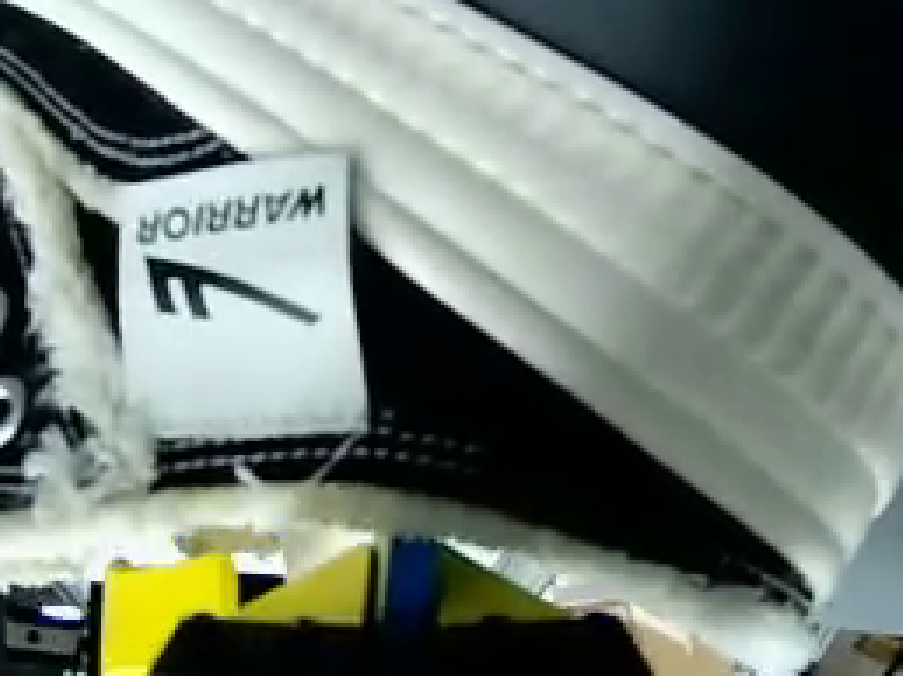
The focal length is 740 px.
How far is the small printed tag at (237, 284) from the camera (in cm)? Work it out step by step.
True size ≈ 3.5 cm
Opposite edges: (228, 164), (249, 437)
Apparent size = √((249 − 228)² + (437 − 164)²) = 274 px
Distance from the camera = focal length × true size / apparent size = 740 × 3.5 / 274 = 9.5 cm
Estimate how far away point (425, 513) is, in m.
0.081
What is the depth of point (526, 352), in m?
0.084
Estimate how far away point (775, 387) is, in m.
0.077
